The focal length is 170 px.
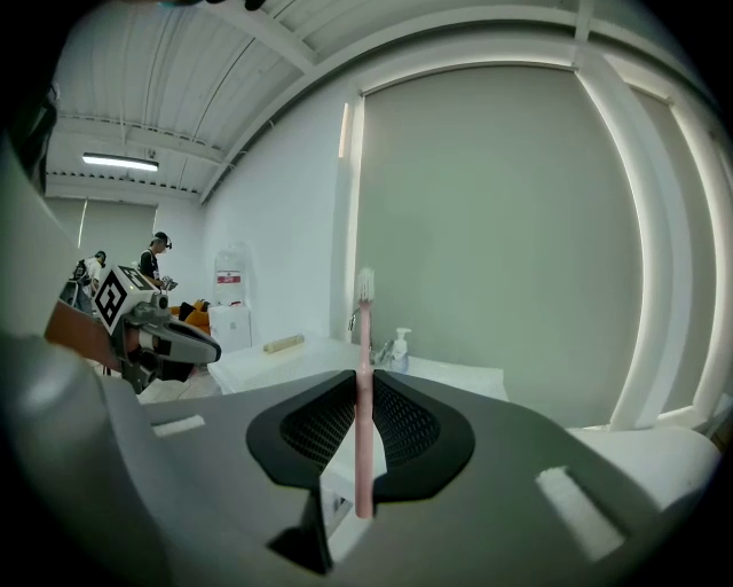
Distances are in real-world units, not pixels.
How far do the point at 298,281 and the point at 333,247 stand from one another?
0.306 m

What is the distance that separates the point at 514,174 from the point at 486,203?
19.9 centimetres

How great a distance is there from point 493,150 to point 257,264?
1.652 meters

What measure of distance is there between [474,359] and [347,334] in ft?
2.156

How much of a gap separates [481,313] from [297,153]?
57.75 inches

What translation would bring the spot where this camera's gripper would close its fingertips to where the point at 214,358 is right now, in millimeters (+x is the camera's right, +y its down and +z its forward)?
(-189, 36, 63)

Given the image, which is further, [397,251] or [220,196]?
[220,196]

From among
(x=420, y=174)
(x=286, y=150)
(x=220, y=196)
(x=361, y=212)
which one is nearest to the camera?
(x=420, y=174)

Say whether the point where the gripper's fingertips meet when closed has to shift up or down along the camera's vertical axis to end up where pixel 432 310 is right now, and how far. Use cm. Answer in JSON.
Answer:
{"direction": "down", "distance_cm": 4.4}

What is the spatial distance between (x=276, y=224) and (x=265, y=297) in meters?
0.532

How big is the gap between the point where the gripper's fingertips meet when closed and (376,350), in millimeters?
579

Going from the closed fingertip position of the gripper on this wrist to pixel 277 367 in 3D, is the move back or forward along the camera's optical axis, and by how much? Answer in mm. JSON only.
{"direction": "forward", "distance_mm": 509}

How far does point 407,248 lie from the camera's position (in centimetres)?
79.6

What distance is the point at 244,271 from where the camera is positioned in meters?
1.313

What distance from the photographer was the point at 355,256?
3.110 ft

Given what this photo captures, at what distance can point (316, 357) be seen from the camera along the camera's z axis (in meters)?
0.753

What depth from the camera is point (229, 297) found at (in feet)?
4.048

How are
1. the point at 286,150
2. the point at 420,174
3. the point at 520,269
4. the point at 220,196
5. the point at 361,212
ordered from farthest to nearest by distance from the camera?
the point at 220,196 > the point at 286,150 > the point at 361,212 > the point at 420,174 > the point at 520,269

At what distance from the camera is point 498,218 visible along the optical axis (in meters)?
0.587

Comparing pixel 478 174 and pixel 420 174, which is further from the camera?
pixel 420 174

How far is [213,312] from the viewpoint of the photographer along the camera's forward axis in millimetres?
1183

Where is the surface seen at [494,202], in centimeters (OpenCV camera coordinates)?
(53.0, -36.2, 59.0)

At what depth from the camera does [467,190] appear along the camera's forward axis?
64.1 centimetres

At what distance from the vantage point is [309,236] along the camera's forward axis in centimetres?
89.5

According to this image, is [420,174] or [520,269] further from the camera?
[420,174]

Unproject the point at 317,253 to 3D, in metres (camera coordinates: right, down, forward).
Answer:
(-0.259, -0.177, 0.863)

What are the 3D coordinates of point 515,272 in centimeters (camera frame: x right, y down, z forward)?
(58.8, -6.4, 56.6)
